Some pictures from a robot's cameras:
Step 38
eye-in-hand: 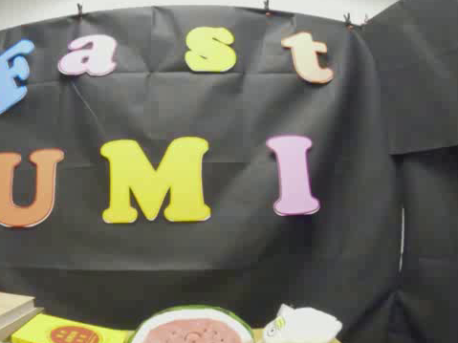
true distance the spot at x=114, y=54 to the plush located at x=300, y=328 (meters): 1.239
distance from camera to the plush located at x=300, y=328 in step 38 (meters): 0.618
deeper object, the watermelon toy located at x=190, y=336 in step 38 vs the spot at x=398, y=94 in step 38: spot at x=398, y=94 in step 38
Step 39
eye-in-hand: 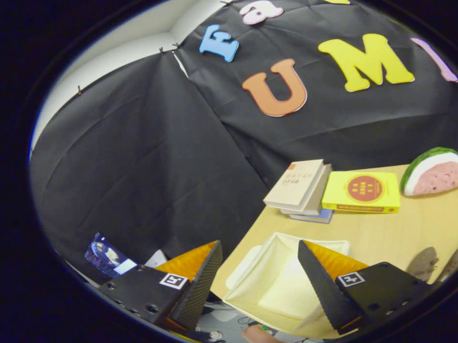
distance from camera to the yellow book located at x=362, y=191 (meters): 0.366
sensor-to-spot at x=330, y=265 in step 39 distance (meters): 0.073
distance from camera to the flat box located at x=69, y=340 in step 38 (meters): 0.538
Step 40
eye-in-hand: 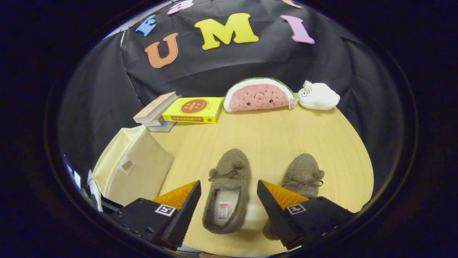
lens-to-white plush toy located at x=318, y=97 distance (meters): 0.347
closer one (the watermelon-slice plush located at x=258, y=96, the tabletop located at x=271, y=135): tabletop
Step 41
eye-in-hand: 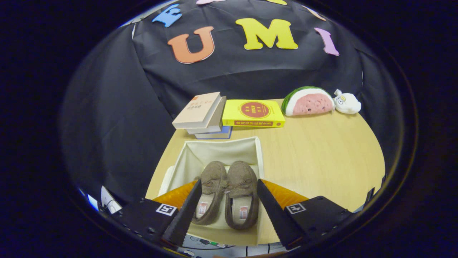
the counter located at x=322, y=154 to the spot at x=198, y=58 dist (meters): 0.906
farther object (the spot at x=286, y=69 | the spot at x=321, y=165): spot at x=286, y=69
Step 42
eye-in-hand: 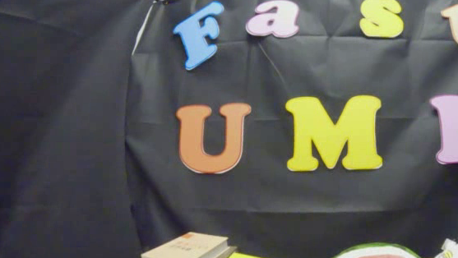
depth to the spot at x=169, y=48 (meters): 1.357
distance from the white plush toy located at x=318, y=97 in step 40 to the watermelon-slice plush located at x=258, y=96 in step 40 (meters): 0.256
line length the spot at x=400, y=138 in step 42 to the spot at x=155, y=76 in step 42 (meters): 1.188
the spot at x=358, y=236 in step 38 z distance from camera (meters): 1.045
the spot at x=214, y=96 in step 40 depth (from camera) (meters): 0.790
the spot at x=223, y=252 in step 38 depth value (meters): 0.978
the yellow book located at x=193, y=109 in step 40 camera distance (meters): 0.482
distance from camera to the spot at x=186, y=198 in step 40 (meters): 0.089
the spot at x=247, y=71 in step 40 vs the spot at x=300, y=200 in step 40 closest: spot at x=300, y=200 in step 40
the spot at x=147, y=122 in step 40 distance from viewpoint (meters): 0.458
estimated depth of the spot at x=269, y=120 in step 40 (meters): 0.426
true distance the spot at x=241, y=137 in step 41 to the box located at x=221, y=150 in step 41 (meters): 0.210
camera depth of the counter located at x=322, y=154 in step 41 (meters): 0.321
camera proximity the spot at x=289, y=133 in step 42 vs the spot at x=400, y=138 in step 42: spot at x=400, y=138 in step 42
